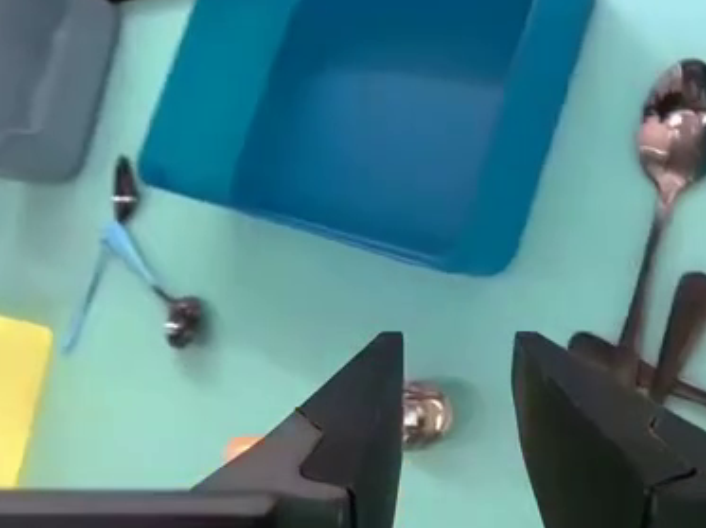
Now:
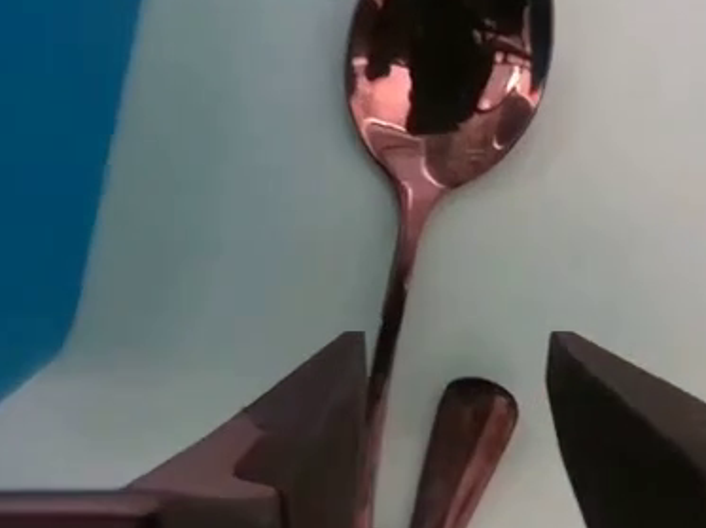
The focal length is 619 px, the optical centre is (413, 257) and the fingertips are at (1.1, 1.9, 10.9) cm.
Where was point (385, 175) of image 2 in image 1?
[648, 173]
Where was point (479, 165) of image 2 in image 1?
[698, 171]
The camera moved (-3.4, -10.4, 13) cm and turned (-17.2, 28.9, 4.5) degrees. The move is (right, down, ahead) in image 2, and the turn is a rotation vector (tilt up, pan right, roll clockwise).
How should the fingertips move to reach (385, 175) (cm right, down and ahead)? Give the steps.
Same point in image 1: (648, 173)
Lens distortion: small
With the camera's turn undone = (648, 173) rotated by (17.2, -28.9, -4.5) degrees = (314, -30)
Disparity in y = -30 - 175 = -205 px
Pixels from centre = -30 - 257 = -287 px
Depth = (focal length * move down - pixels from centre * move ahead) / disparity = (619 * (-10.4) - (-287) * 13) / (-205) = (-6437.6 - (-3731)) / (-205) = -2706.6 / (-205) = 13.2 cm
Right of the camera = (x - centre x) * depth / focal length = (385 - 413) * 13.2 / 619 = -0.6 cm
Down from the camera = (y - centre y) * depth / focal length = (175 - 257) * 13.2 / 619 = -1.7 cm
Offset = (right, down, depth) - fingertips = (-0.6, -1.7, 13.2) - (1.1, 1.9, 10.9) = (-1.7, -3.6, 2.3) cm
Would closing now pinch that exact spot? no
